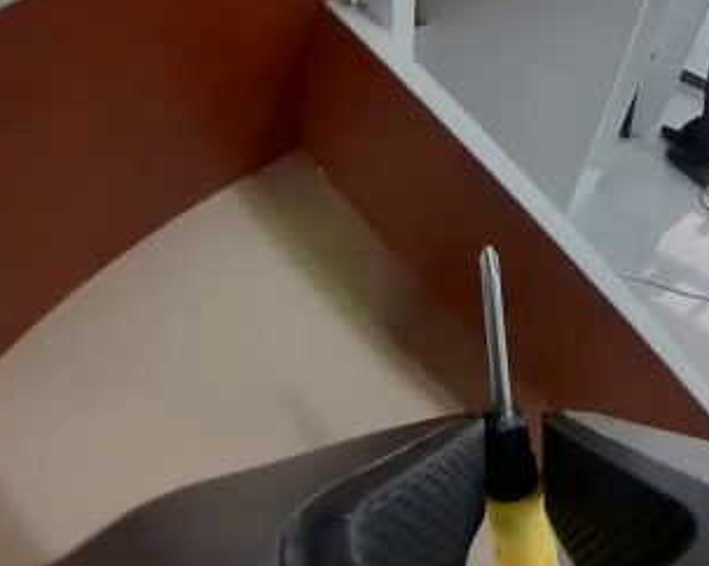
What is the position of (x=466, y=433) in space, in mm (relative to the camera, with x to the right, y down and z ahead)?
(27, 41, 89)

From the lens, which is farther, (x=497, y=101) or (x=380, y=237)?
(x=497, y=101)

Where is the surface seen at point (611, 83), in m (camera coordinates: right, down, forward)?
(0.403, -0.345, 0.421)

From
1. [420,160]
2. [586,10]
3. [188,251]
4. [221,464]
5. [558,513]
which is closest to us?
[558,513]

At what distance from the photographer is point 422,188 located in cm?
14.3

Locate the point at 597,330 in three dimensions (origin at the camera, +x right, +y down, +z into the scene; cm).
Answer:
(9.2, 2.1, 11.4)

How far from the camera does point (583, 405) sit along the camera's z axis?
150 millimetres

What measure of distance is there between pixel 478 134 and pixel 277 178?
125 mm

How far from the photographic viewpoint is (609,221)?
0.81 m

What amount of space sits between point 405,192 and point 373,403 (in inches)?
3.96

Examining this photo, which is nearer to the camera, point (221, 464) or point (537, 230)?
point (537, 230)

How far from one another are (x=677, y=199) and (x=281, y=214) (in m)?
1.29

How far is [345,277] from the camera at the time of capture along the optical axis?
19.0 centimetres

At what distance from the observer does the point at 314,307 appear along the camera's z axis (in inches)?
7.27

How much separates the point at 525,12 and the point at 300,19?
586mm

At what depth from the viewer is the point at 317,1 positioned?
0.401ft

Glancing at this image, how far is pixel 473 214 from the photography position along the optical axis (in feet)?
0.42

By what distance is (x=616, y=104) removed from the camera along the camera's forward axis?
25.42 inches

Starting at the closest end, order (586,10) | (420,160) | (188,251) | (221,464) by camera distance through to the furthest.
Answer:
(420,160)
(221,464)
(188,251)
(586,10)

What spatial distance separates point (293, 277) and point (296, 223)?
3.0 cm

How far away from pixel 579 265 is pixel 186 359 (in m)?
0.17

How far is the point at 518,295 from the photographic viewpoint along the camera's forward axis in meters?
0.14

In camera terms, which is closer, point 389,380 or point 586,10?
point 389,380
